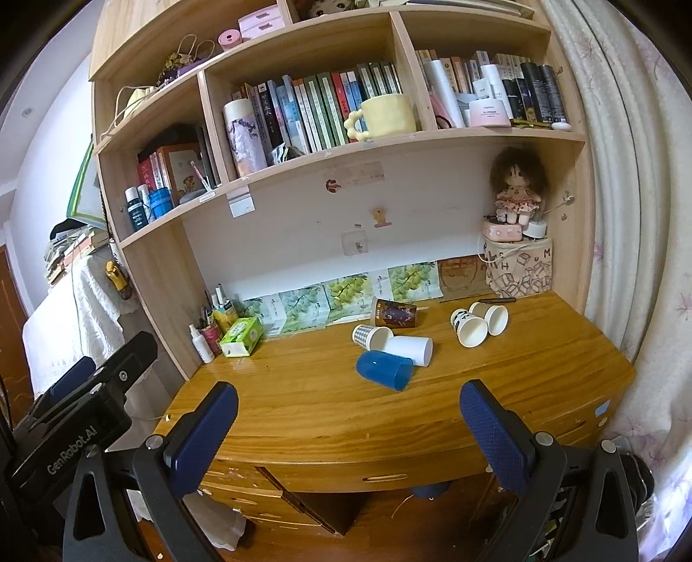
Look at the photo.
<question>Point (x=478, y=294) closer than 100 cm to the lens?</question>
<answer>yep</answer>
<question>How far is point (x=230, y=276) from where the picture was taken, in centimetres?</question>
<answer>Maybe 82.1 cm.</answer>
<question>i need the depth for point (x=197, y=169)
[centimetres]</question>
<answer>The camera is 56.7 cm from point (x=197, y=169).</answer>
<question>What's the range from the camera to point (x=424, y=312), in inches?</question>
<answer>28.0 in, roughly.</answer>
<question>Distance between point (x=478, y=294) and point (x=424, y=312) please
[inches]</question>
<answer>About 7.3 in apart.</answer>
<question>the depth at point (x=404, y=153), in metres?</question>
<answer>0.625 m or so.</answer>
